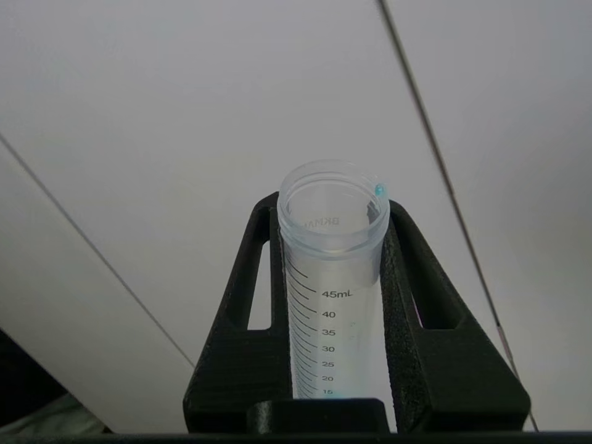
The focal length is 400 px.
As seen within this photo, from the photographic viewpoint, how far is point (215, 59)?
0.31m

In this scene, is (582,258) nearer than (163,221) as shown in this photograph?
Yes

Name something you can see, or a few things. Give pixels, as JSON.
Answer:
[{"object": "seemingly drained test tube", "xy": [332, 278]}]

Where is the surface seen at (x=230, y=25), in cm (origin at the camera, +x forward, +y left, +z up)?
(29.0, 4.8, 14.4)

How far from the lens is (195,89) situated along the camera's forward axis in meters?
0.33

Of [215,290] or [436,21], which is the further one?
[215,290]

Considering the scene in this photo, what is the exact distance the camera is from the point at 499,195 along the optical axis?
301 millimetres

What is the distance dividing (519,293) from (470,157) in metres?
0.14

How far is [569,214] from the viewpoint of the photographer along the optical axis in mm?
294

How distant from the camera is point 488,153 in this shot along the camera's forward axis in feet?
0.94

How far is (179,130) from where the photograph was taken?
0.36 m

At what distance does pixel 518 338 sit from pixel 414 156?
0.21m

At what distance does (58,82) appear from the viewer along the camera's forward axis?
0.37m

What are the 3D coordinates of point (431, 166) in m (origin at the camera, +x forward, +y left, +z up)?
(0.305, -0.104, 0.043)

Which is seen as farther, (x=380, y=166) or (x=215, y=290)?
(x=215, y=290)

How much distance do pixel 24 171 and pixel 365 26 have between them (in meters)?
0.41

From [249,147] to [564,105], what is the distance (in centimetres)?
23.2

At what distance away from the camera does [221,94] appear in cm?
32.3
